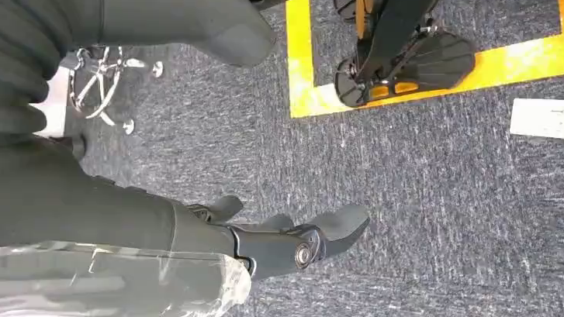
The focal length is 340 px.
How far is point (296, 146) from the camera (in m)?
0.74
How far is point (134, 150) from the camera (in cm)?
105.1
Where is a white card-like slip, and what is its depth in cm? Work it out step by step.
Location: (548, 118)
Endpoints: (548, 137), (550, 99)
Apparent span = √((550 − 548)² + (137 − 99)²) = 38 px
Actual span ≈ 5.7 cm
Distance = focal length × actual span ÷ apparent span = 340 × 5.7 ÷ 38 = 51.0 cm
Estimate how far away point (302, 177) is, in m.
0.72
